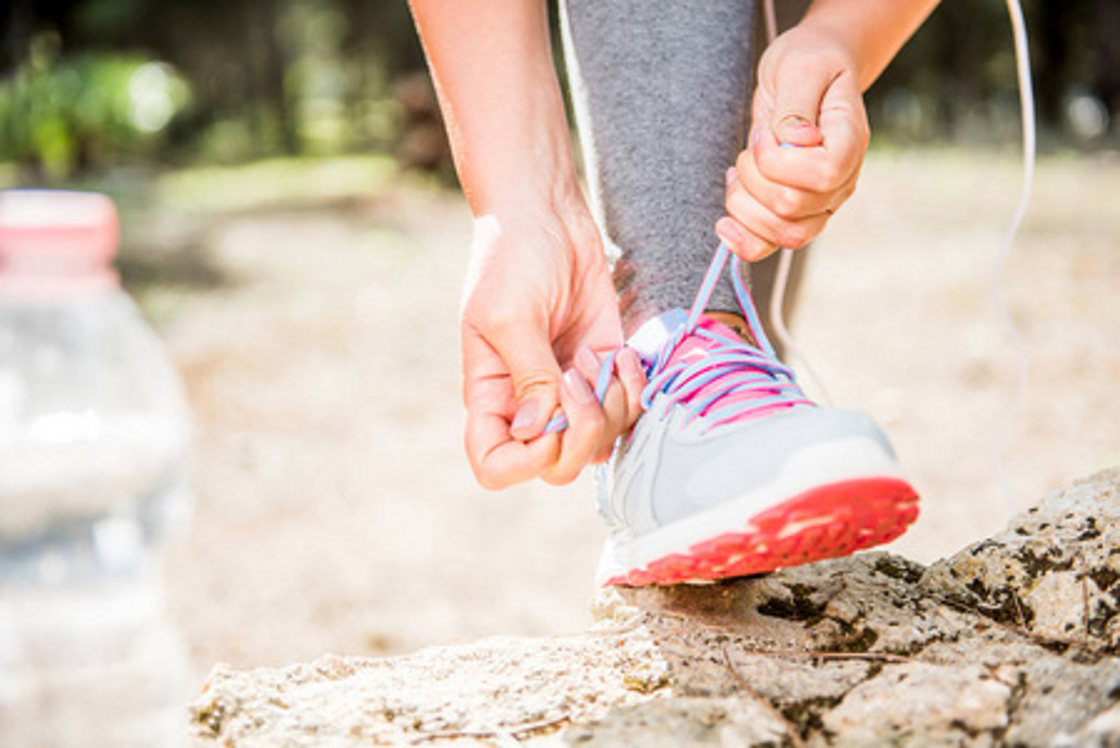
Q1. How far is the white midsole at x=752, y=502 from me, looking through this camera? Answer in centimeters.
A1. About 71.0 centimeters from the camera.

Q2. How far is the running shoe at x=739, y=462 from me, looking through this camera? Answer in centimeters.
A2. About 72.9 centimeters from the camera.

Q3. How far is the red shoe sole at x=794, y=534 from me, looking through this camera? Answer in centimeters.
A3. About 71.1 centimeters from the camera.

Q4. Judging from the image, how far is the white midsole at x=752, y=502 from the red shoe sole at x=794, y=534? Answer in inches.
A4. ~1.0 inches

